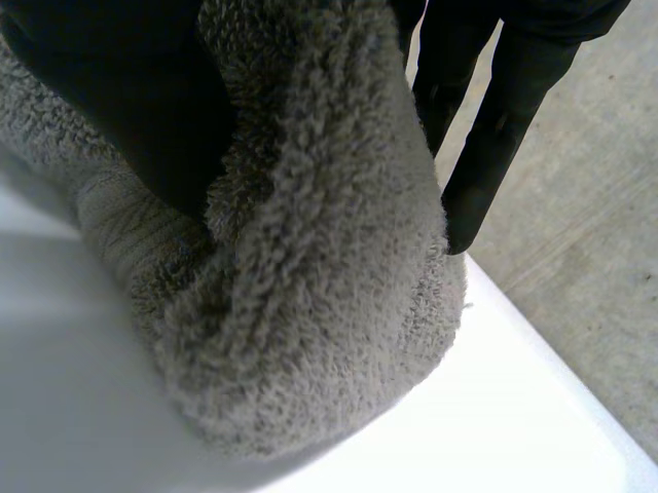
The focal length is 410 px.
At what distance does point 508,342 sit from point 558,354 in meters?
0.241

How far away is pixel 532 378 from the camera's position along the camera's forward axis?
350mm

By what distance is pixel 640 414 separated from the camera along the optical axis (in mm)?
503

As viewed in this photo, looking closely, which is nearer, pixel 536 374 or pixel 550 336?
pixel 536 374

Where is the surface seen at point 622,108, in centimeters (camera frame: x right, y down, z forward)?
(41.6, -18.9, 56.1)

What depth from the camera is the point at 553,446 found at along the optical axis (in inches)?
10.28

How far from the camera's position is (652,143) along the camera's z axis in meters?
0.536

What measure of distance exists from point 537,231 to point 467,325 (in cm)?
34.9

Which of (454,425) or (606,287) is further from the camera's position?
(606,287)

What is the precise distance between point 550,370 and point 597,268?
20.2cm

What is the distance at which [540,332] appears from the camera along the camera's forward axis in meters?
0.581

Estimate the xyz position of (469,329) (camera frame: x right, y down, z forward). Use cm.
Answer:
(11.6, 6.9, 32.5)

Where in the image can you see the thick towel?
(308, 298)

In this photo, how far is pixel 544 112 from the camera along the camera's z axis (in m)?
0.619

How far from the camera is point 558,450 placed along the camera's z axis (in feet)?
0.861

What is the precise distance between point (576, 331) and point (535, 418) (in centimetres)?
34.5

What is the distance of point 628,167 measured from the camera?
547 millimetres

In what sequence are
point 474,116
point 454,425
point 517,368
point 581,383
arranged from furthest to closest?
point 474,116
point 581,383
point 517,368
point 454,425
